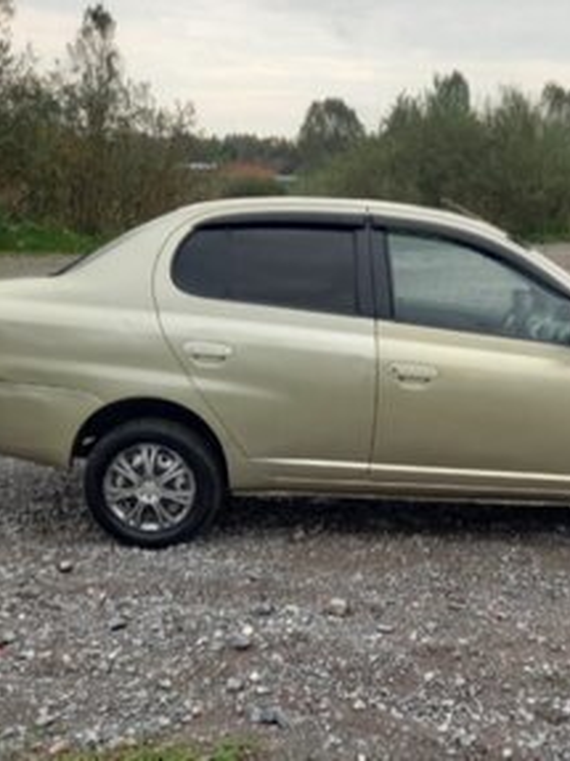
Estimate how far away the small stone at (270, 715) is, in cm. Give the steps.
Endpoints: (250, 714), (286, 719)
True size ≈ 10.5 cm
Size in the image = √((286 - 250)² + (719 - 714)²) = 36 px
Focal length ≈ 960 px
Distance = focal length · true size / size in the image = 960 · 10.5 / 36 = 280.0 cm
